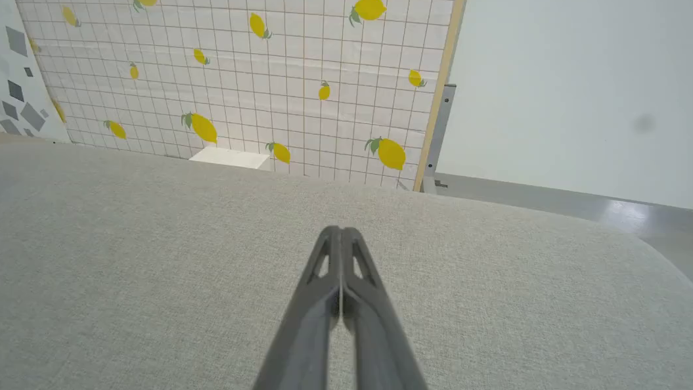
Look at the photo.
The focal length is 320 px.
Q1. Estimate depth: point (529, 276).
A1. 32.8cm

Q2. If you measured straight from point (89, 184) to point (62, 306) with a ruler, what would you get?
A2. 21.7cm

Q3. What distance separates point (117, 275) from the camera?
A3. 27.5cm

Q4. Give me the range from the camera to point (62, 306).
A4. 24.3cm

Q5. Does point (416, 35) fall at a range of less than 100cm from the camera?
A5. yes

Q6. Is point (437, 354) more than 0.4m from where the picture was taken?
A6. no

